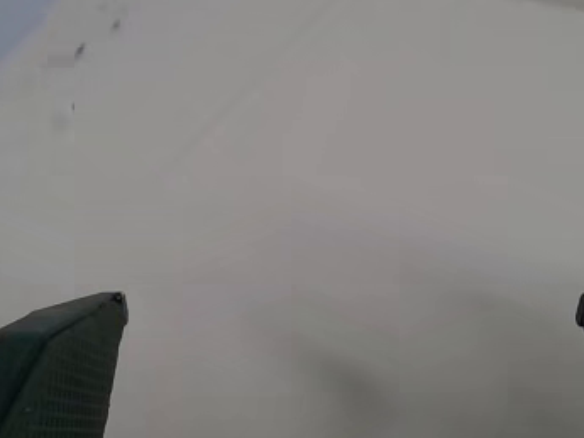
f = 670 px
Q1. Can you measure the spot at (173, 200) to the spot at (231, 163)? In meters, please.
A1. approx 0.026 m

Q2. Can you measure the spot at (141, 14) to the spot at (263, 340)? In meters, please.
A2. approx 0.319 m

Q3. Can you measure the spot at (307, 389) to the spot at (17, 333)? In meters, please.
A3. approx 0.089 m

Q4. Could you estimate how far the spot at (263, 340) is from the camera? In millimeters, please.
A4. The spot at (263, 340) sits about 170 mm away.

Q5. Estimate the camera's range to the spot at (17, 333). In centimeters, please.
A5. 7.4 cm or so.

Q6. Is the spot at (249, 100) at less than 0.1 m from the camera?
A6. No

